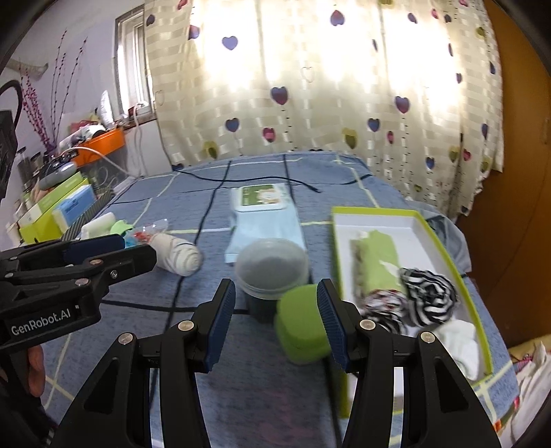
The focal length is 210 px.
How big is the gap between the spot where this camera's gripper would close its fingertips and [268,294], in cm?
4.5

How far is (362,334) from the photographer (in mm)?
71

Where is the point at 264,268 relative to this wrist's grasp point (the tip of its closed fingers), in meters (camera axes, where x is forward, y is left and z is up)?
(0.060, 0.009, 0.002)

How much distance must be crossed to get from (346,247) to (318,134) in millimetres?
460

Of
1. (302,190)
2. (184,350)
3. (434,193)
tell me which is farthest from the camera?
(434,193)

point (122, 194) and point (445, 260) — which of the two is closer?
point (445, 260)

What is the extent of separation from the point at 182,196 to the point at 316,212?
11.97 inches

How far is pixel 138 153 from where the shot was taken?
26.66 inches

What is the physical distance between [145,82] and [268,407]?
1021 mm

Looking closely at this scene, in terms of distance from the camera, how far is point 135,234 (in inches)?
11.99

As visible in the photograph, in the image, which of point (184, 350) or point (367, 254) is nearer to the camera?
point (184, 350)

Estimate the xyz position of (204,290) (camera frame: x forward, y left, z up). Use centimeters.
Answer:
(24.0, 8.4, -7.2)

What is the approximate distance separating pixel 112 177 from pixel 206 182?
453 millimetres

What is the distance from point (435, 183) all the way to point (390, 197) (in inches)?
19.34

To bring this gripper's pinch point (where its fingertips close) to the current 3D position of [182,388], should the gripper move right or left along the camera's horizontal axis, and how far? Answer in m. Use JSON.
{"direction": "left", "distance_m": 0.028}

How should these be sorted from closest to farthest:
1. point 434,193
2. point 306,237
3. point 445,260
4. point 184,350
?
1. point 184,350
2. point 445,260
3. point 306,237
4. point 434,193

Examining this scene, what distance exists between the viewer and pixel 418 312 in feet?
0.505

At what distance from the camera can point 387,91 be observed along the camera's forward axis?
1.721ft

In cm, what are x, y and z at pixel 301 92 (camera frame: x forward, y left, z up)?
(52.4, -8.1, 40.6)

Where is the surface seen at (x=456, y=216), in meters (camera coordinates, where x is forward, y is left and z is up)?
(0.736, -0.877, 0.068)

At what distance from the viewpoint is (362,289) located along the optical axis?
0.643 feet

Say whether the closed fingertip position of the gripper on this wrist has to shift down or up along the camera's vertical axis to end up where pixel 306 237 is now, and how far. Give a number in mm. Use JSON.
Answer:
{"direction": "up", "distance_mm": 27}

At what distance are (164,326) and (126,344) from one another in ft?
0.548

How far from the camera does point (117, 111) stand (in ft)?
1.844

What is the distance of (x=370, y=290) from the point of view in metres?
0.179

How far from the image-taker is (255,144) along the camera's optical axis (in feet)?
2.048

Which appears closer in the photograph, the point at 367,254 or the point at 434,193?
the point at 367,254
